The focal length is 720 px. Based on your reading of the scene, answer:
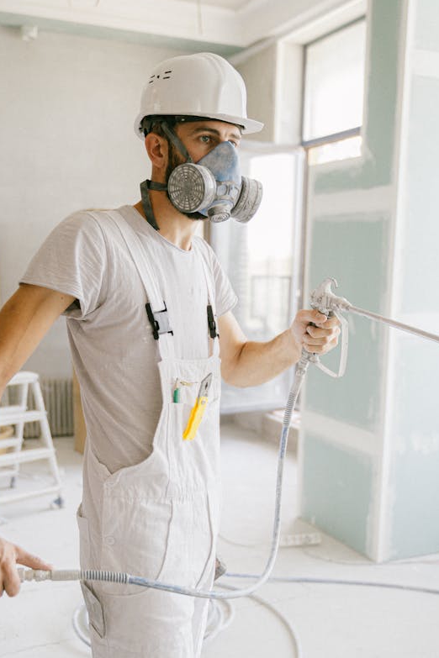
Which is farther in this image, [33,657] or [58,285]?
[33,657]

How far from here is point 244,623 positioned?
2.77 meters

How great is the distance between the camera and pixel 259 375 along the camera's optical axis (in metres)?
1.89

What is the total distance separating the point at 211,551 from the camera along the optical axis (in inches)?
58.4

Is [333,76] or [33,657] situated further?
[333,76]

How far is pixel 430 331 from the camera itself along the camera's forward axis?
3.43 metres

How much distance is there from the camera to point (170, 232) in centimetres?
155

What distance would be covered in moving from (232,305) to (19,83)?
4.60 metres

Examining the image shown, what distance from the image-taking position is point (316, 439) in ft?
12.7

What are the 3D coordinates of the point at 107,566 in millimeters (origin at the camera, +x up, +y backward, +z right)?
(-458, -1346, -216)

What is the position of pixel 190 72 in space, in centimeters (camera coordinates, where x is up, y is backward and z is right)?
(53, -153, -6)

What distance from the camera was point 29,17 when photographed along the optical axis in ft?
17.8

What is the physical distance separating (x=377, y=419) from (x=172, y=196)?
7.24 feet

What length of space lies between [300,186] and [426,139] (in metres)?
2.51

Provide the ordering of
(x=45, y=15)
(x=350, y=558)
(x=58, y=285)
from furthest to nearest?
(x=45, y=15) > (x=350, y=558) > (x=58, y=285)

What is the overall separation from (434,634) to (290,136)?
14.0ft

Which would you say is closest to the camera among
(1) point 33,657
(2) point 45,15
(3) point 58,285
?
(3) point 58,285

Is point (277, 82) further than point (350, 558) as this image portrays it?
Yes

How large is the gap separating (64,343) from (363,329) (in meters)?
3.21

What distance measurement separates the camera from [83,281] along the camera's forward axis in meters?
1.34

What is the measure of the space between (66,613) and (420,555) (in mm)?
1752

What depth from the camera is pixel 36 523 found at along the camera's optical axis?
3.89m

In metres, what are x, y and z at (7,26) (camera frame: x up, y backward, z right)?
(2.32, -5.69, -1.63)
